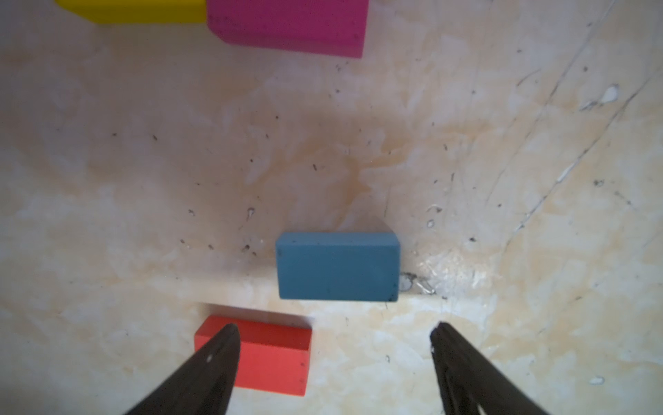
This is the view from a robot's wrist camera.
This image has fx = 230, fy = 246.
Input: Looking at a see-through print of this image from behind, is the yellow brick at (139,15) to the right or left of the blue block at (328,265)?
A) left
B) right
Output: B
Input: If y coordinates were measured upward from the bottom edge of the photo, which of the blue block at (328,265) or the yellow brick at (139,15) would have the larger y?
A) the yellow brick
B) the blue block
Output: A
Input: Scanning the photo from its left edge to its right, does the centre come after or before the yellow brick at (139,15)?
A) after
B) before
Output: A
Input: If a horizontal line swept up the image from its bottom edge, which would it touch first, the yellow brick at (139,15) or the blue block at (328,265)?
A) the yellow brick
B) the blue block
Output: B
